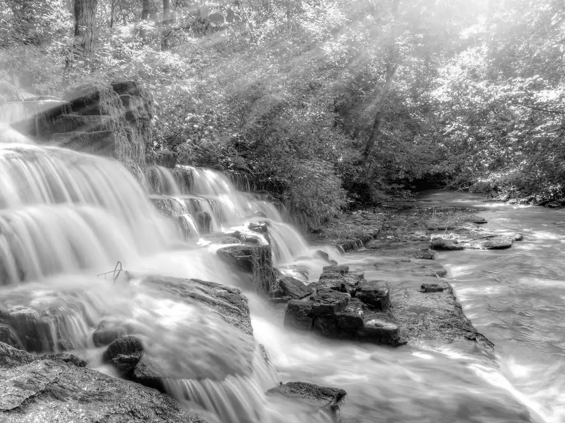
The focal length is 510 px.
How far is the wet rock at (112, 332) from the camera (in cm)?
451.6
